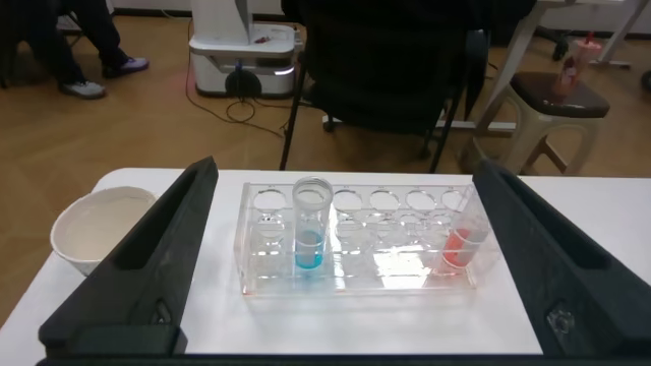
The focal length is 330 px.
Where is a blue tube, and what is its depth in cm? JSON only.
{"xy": [309, 226], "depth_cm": 25.9}
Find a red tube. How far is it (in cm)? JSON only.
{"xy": [463, 241], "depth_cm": 29.2}
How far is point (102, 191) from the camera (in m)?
0.270
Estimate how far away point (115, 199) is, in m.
0.275
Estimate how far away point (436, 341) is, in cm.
29.1
